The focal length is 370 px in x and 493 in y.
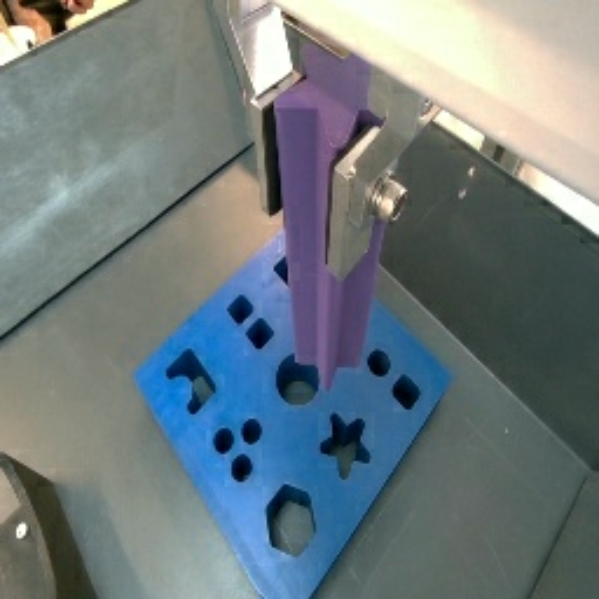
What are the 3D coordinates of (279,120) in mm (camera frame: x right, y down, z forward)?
(-5, -47, 128)

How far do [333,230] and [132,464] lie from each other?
13.49 inches

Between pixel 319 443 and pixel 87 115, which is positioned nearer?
pixel 319 443

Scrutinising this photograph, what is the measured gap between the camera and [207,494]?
31.5 cm

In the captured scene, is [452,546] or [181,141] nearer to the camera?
[452,546]

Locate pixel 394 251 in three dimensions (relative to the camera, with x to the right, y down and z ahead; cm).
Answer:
(12.6, -4.5, 45.3)

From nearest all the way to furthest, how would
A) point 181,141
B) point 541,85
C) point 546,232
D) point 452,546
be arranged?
1. point 541,85
2. point 546,232
3. point 452,546
4. point 181,141

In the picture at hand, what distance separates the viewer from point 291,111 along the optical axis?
12.5cm

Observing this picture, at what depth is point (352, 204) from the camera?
4.62 inches

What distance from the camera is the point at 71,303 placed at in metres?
0.470

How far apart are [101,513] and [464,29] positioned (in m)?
0.417

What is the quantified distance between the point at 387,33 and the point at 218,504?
305 mm

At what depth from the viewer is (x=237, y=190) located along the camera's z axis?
0.549 metres

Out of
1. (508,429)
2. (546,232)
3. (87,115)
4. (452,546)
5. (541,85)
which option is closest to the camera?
(541,85)

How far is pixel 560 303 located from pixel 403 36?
1.095ft

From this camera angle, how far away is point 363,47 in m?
0.080

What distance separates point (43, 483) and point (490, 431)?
453 millimetres

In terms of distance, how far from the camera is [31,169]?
0.454 meters

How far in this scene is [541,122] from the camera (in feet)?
0.202

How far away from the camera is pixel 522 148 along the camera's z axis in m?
0.066

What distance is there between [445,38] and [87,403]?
17.62 inches

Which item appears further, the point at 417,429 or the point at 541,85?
the point at 417,429

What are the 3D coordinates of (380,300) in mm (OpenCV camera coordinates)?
(109, 1, 454)
